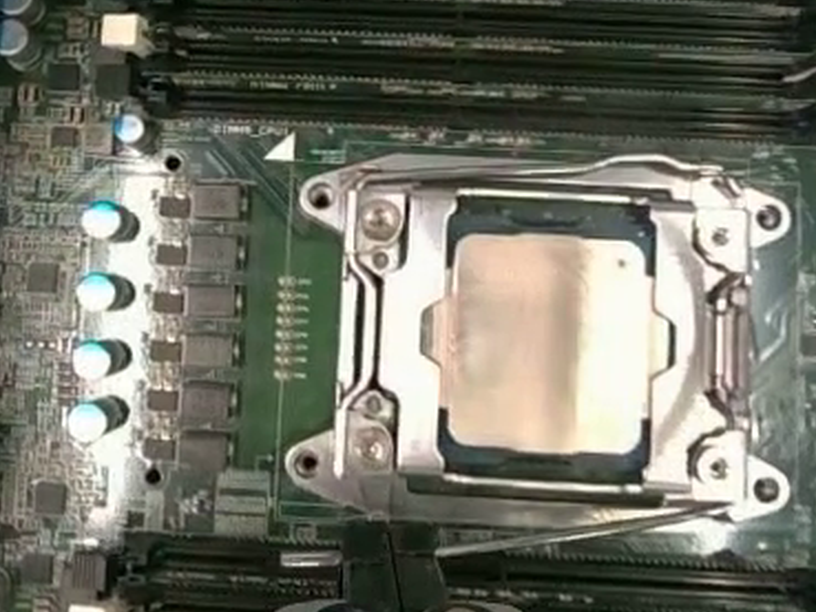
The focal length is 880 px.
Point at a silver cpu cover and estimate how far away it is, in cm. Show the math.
Pixel: (545, 370)
Endpoints: (342, 340), (749, 343)
Apparent size = sqrt((749 - 342)^2 + (343 - 340)^2) = 407 px
Real size: about 8.2 cm
Depth = focal length * real size / apparent size = 880 * 8.2 / 407 = 17.7 cm
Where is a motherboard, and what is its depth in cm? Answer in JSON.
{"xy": [284, 226], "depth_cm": 18.5}
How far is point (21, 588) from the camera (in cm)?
18.0
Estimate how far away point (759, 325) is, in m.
0.181
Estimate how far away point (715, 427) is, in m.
0.175
